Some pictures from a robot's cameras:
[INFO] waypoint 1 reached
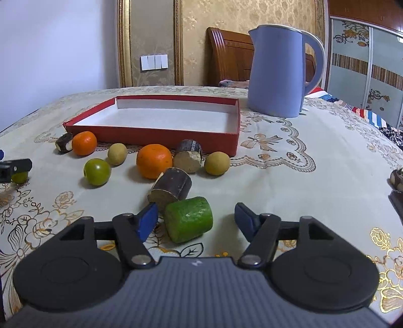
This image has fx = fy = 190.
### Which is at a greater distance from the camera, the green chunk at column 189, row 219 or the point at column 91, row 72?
the point at column 91, row 72

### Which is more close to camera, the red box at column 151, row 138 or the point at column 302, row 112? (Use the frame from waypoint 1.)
the red box at column 151, row 138

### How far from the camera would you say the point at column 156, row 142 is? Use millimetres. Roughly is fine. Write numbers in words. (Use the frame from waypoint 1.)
two hundred seventy-three millimetres

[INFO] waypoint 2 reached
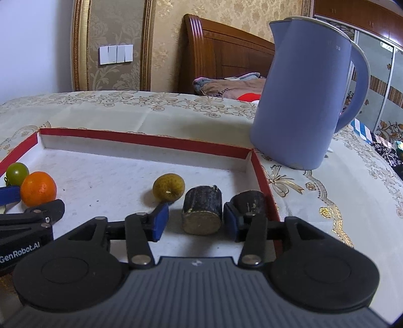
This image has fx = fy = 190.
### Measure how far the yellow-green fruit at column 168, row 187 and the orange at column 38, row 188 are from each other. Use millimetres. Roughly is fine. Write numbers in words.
one hundred thirty-four millimetres

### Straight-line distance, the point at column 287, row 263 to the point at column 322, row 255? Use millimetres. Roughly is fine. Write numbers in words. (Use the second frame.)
fifteen millimetres

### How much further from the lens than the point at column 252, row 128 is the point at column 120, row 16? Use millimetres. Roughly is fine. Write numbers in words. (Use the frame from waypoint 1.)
four hundred twelve millimetres

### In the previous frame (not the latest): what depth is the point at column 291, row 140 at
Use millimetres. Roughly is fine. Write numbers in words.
three hundred six millimetres

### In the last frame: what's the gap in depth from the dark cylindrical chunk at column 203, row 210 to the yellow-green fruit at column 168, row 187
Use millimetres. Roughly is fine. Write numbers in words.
thirty millimetres

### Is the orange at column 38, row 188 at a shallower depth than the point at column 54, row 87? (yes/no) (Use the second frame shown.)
yes

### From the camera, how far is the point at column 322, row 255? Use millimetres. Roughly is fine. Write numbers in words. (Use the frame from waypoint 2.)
fifty millimetres

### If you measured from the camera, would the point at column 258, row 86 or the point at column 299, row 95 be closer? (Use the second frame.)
the point at column 299, row 95

